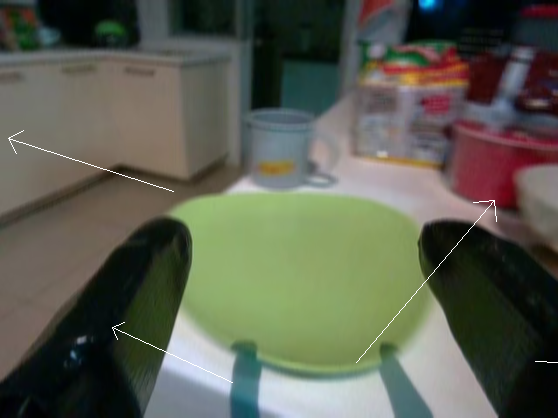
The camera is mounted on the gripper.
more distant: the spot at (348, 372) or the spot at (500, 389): The spot at (348, 372)
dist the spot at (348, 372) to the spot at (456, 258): 0.142m
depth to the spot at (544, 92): 0.423m
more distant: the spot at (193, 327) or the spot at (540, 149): The spot at (540, 149)
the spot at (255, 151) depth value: 0.409m
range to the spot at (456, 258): 0.083m
